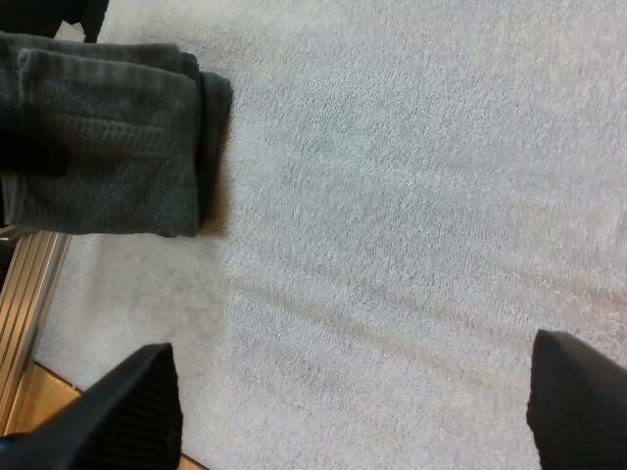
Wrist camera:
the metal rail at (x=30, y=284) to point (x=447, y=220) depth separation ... 9.6in
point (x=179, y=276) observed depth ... 21.5in
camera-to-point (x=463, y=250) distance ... 15.7in
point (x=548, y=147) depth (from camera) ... 15.0in
